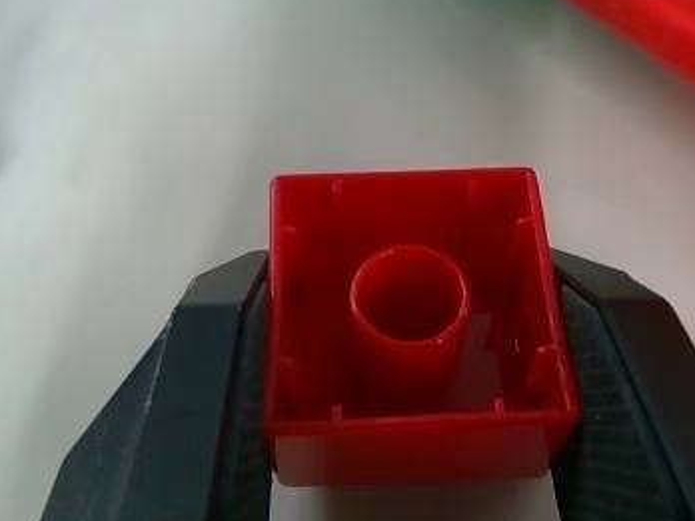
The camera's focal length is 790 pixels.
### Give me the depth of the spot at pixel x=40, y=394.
11.6 cm.

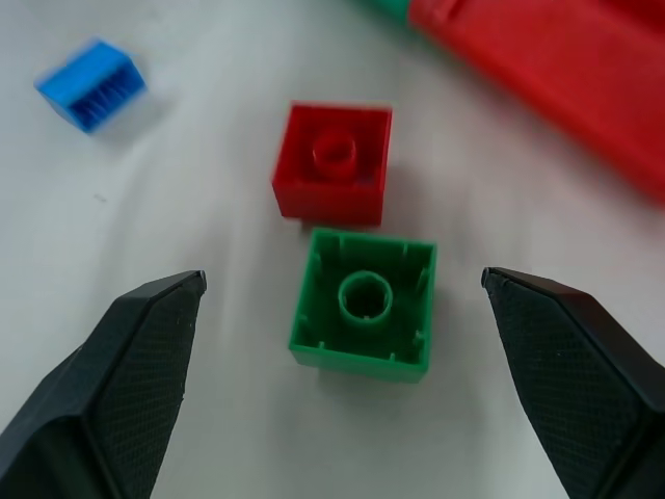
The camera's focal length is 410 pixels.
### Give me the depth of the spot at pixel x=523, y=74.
11.7 cm.

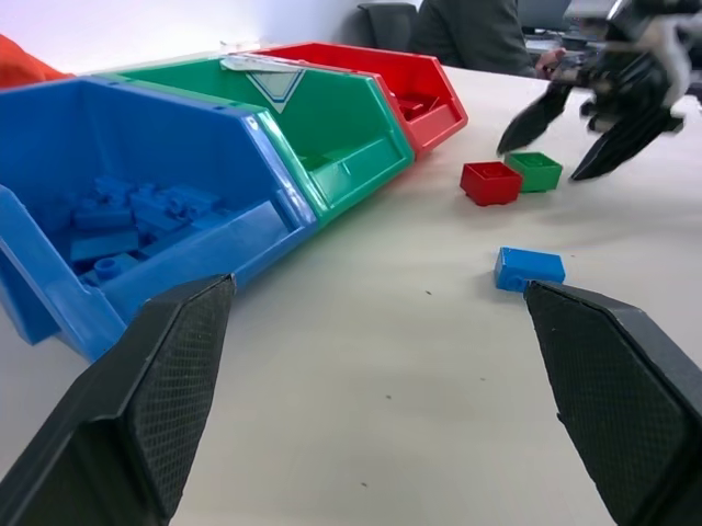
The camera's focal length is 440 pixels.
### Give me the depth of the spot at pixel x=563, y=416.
8.4 cm.

